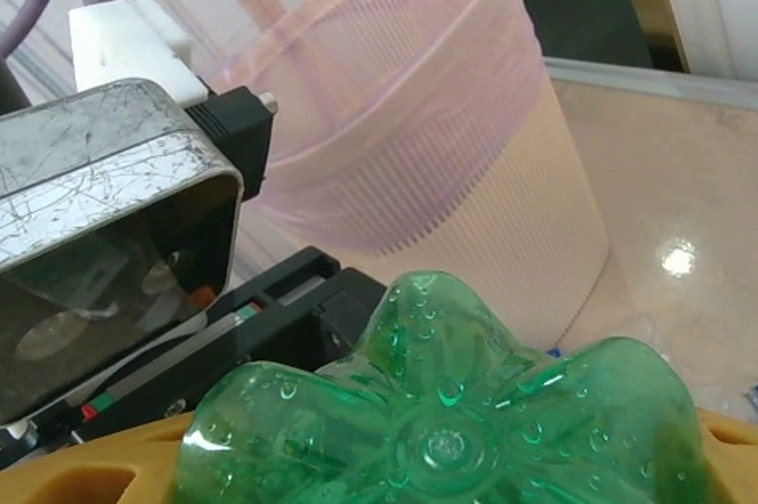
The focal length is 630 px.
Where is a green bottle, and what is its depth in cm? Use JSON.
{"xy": [449, 461], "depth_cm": 6.1}
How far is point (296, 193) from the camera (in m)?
0.383
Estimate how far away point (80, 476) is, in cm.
7.2
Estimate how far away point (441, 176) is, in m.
0.403
